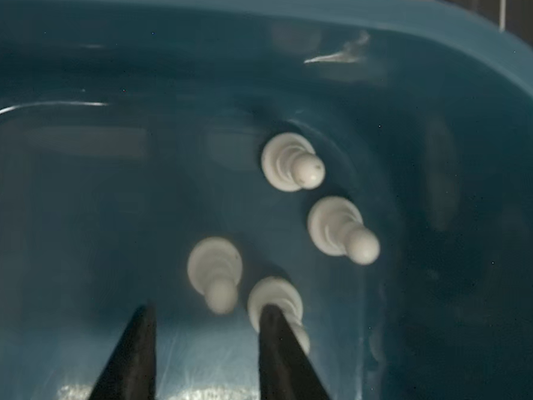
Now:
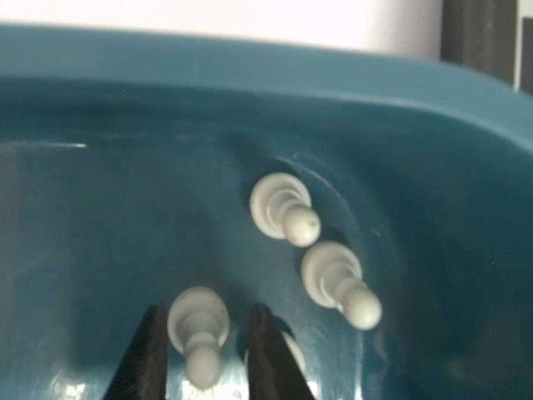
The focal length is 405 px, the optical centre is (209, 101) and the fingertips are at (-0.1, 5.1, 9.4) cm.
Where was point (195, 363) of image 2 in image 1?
[215, 295]
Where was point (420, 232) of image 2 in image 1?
[414, 180]
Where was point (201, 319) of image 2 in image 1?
[217, 259]
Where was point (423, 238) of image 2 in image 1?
[417, 185]
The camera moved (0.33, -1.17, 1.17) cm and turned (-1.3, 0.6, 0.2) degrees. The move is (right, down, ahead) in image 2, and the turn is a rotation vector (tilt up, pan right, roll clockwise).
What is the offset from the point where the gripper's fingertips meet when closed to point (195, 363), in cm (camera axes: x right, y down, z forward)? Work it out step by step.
Same point in image 1: (215, 295)
Lens distortion: small
With the camera's turn undone = (215, 295) rotated by (1.3, -0.6, -0.2) degrees = (211, 284)
Disparity in y = 284 − 363 = -79 px
Pixels from centre = 284 − 101 = 183 px
Depth = (focal length × move down − pixels from centre × move ahead) / disparity = (405 × (-1.17) − 183 × 1.17) / (-79) = (-473.85 − 214.11) / (-79) = -687.96 / (-79) = 8.7 cm
Right of the camera ≈ -0.3 cm
Down from the camera ≈ 5.3 cm
Offset = (right, down, depth) − fingertips = (-0.3, 5.3, 8.7) − (-0.1, 5.1, 9.4) = (-0.2, 0.2, -0.7) cm
Would closing now pinch that exact spot? yes
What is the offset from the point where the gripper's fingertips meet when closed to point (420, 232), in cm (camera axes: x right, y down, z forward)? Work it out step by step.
Same point in image 1: (414, 180)
Lens distortion: small
With the camera's turn undone = (414, 180) rotated by (1.3, -0.6, -0.2) degrees = (408, 169)
Disparity in y = 169 − 232 = -63 px
Pixels from centre = 169 − 101 = 68 px
Depth = (focal length × move down − pixels from centre × move ahead) / disparity = (405 × (-1.17) − 68 × 1.17) / (-63) = (-473.85 − 79.56) / (-63) = -553.41 / (-63) = 8.8 cm
Right of the camera = (x − centre x) × depth / focal length = (420 − 209) × 8.8 / 405 = 4.6 cm
Down from the camera = (y − centre y) × depth / focal length = (232 − 101) × 8.8 / 405 = 2.8 cm
Offset = (right, down, depth) − fingertips = (4.6, 2.8, 8.8) − (-0.1, 5.1, 9.4) = (4.7, -2.3, -0.6) cm
Would closing now pinch that exact spot? no
